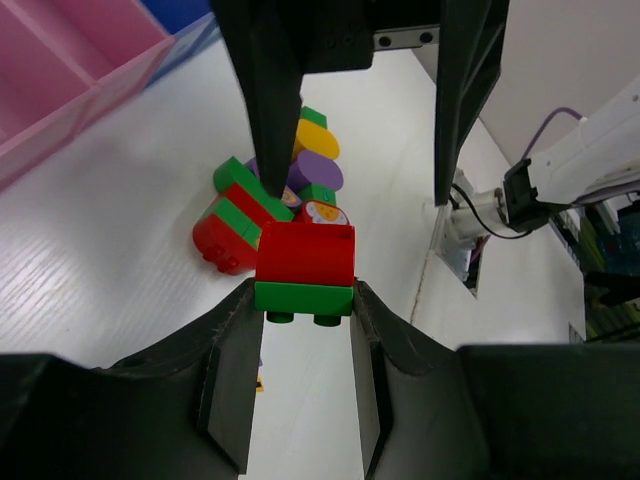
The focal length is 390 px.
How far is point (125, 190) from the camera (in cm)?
30.4
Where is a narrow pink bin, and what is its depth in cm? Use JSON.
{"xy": [110, 40], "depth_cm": 29.9}
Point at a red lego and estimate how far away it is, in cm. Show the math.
Pixel: (312, 254)
Endpoints: (259, 250), (354, 256)
Size in pixels = √((354 − 259)² + (256 − 250)²) = 95 px
True size ≈ 3.1 cm
Depth = focal length × true size / size in pixels = 390 × 3.1 / 95 = 12.7 cm
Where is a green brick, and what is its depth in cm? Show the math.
Pixel: (325, 300)
Endpoints: (255, 295), (351, 302)
Size in pixels = √((351 − 255)² + (302 − 295)²) = 96 px
True size ≈ 3.1 cm
Depth = focal length × true size / size in pixels = 390 × 3.1 / 96 = 12.6 cm
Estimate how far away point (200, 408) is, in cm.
7.1
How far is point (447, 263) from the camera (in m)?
0.590
